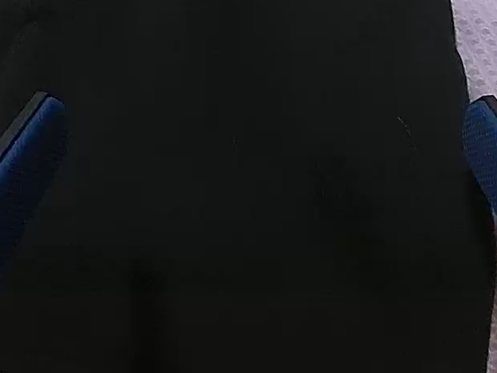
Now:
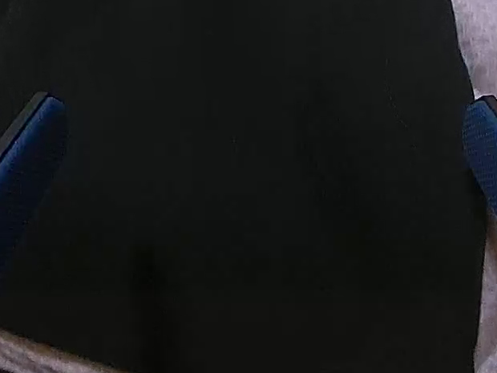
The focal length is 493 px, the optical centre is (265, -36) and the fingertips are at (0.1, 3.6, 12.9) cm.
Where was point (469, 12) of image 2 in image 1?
[481, 78]
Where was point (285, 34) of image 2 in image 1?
[297, 96]
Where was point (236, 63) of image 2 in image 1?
[248, 124]
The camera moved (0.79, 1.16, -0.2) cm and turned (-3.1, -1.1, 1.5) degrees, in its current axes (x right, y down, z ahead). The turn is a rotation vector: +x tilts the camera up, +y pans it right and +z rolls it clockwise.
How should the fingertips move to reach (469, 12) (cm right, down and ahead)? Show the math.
Match in image 1: (481, 78)
Lens distortion: too large to triangulate
Estimated depth ≈ 15.0 cm
Right of the camera ≈ 6.6 cm
Down from the camera ≈ 1.6 cm
Offset = (right, down, depth) - fingertips = (6.6, 1.6, 15.0) - (0.1, 3.6, 12.9) = (6.5, -2.0, 2.1) cm
Between the fingers? no
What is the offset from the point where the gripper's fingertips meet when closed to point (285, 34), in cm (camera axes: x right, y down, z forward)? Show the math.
Match in image 1: (297, 96)
Lens distortion: too large to triangulate
Estimated depth ≈ 15.7 cm
Right of the camera = (x - centre x) * depth / focal length = (285 - 265) * 15.7 / 493 = 0.6 cm
Down from the camera = (y - centre y) * depth / focal length = (34 - (-36)) * 15.7 / 493 = 2.2 cm
Offset = (right, down, depth) - fingertips = (0.6, 2.2, 15.7) - (0.1, 3.6, 12.9) = (0.5, -1.4, 2.8) cm
Between the fingers? no
